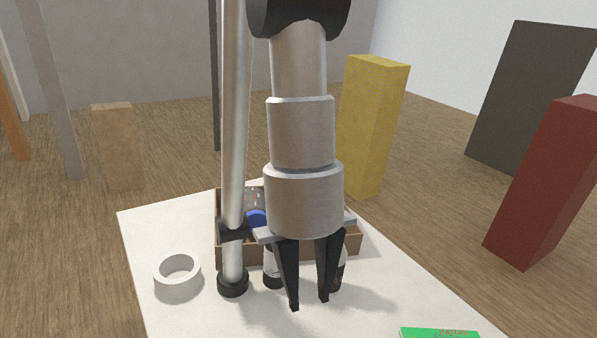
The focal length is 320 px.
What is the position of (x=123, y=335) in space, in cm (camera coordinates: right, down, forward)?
(-74.0, 70.4, 134.4)

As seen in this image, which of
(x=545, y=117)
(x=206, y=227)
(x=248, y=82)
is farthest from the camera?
(x=545, y=117)

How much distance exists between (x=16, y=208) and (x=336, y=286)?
2226 millimetres

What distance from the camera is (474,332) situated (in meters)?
0.679

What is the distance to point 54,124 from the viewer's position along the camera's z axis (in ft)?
6.833

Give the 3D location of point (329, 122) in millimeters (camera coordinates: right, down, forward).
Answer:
(23, -35, 240)

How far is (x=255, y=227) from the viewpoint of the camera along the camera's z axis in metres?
0.846

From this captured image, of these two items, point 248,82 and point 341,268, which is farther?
point 341,268

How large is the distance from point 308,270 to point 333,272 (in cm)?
54.5

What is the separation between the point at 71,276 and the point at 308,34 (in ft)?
6.161

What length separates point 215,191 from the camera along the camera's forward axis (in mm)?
946

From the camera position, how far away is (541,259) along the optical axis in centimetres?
200.4

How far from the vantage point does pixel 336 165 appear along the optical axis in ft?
0.842

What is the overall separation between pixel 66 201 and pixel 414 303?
2236 millimetres

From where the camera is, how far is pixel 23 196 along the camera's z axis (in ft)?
6.867

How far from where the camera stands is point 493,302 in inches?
65.88

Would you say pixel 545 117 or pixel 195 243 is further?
pixel 545 117
